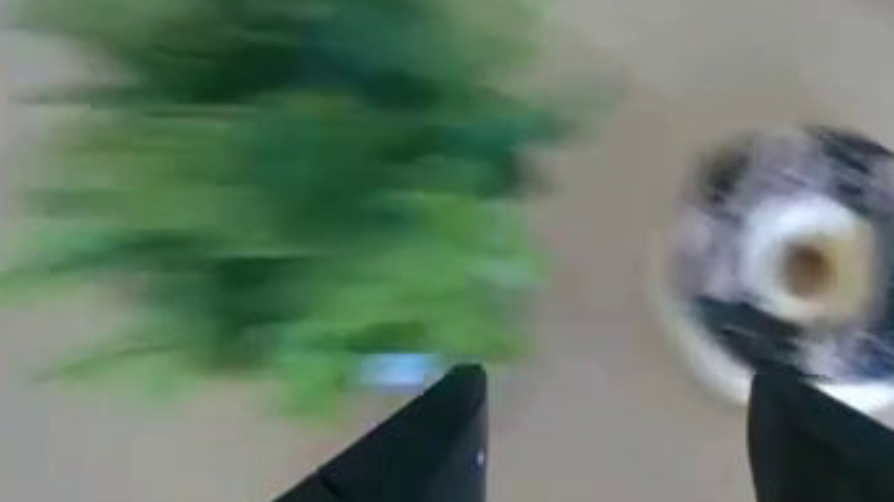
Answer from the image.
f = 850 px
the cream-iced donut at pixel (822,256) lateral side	Right.
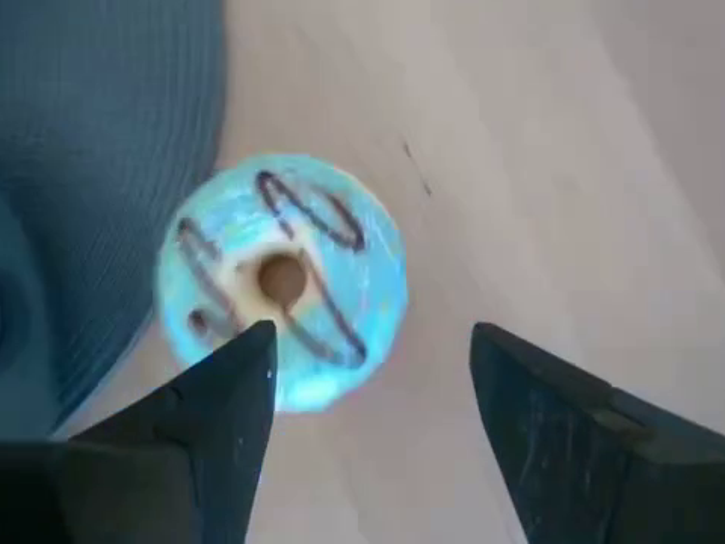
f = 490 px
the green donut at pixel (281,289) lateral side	Left.
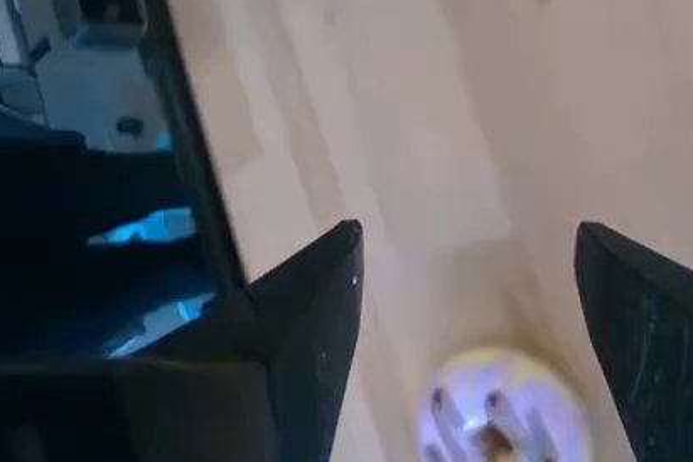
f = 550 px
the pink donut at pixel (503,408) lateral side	Right.
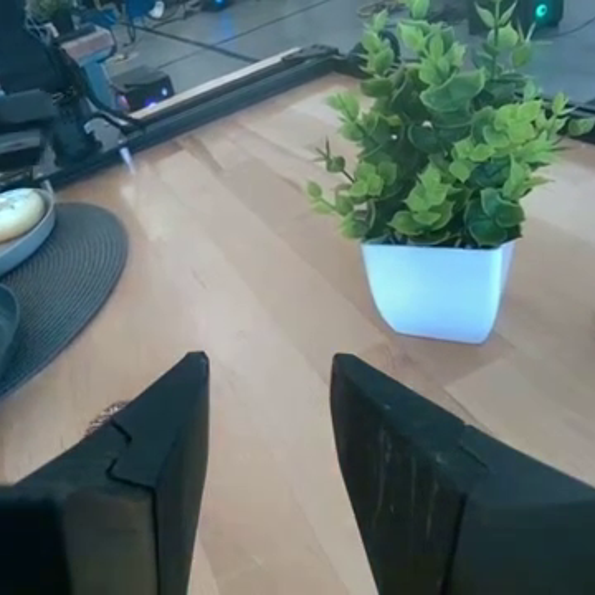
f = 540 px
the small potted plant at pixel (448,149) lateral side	Right.
